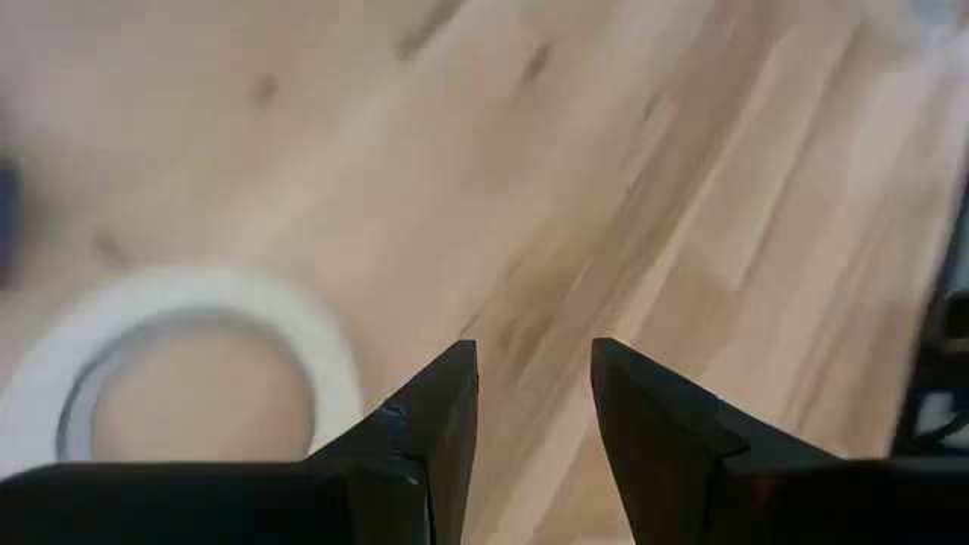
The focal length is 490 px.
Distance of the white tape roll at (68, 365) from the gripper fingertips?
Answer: 18.2 cm.
